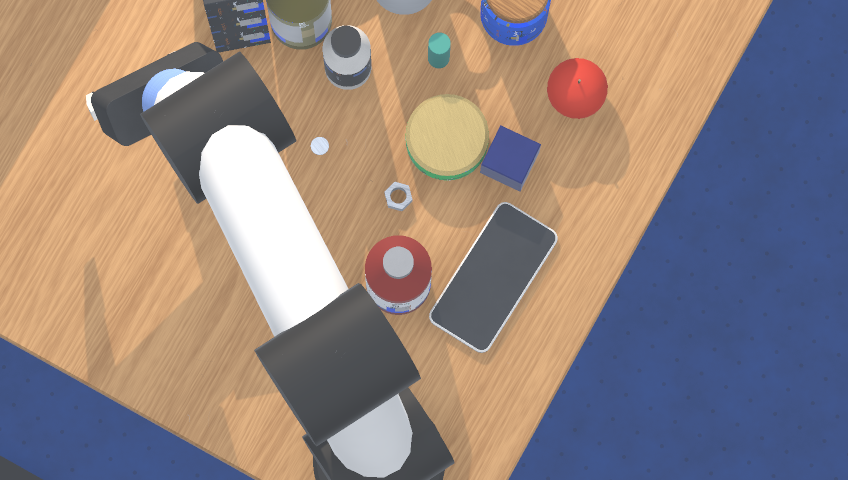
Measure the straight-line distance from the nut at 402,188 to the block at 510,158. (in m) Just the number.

0.12

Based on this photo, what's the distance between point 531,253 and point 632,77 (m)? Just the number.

0.21

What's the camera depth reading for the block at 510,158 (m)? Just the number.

3.03

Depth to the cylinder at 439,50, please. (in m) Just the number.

3.02

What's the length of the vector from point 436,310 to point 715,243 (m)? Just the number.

0.79

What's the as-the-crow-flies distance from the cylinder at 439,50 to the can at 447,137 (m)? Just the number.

0.09

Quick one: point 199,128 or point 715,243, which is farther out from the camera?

point 715,243

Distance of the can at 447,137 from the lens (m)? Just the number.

3.04

